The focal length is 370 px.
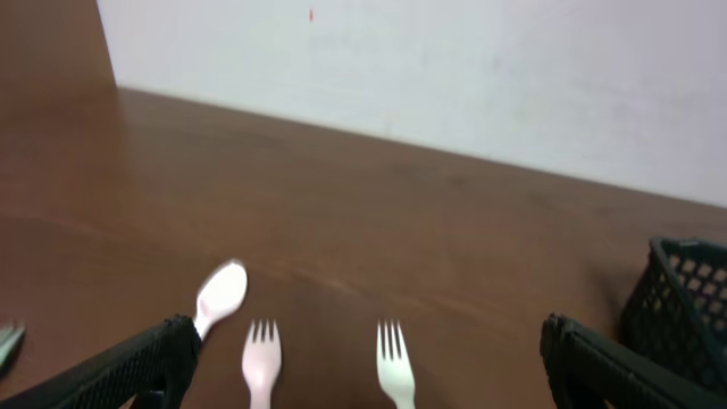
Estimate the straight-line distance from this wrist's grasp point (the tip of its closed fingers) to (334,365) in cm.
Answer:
19.0

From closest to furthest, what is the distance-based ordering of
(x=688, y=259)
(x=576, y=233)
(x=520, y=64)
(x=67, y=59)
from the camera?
(x=688, y=259) < (x=576, y=233) < (x=520, y=64) < (x=67, y=59)

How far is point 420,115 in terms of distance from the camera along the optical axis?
57.8 cm

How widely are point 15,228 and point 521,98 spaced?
609 millimetres

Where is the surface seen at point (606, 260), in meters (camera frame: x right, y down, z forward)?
(0.274, 0.063, 0.420)

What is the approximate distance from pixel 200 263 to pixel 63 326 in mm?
103

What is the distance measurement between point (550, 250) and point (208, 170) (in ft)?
1.37

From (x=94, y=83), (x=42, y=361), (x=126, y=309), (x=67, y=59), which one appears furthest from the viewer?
(x=94, y=83)

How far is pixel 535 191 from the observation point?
536 millimetres

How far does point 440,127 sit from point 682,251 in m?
0.35

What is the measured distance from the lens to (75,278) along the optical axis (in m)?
0.29

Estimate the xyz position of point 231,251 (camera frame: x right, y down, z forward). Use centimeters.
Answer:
(-12.7, 4.3, 34.5)

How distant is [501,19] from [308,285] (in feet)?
1.40

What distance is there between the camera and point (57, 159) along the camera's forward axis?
0.43 meters

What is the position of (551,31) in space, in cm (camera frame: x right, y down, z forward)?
(24.6, -23.2, 48.6)

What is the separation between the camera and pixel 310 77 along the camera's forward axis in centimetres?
57.9

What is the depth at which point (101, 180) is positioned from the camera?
40.8cm

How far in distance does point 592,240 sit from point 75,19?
0.79 m

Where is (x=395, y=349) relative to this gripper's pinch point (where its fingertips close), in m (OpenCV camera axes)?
(0.023, 0.076, 0.185)

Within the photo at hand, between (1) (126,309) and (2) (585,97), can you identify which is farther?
(2) (585,97)

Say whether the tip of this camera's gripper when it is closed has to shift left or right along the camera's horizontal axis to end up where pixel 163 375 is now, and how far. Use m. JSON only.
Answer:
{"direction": "left", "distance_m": 0.045}

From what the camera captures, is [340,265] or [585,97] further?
[585,97]

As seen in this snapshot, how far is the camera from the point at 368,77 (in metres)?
0.56

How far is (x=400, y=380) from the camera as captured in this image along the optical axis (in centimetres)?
25.8

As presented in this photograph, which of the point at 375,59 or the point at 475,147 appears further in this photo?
the point at 475,147

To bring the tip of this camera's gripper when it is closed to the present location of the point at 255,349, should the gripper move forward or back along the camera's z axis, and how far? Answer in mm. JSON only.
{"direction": "forward", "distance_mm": 162}

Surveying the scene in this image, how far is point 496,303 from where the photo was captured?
34.0 cm
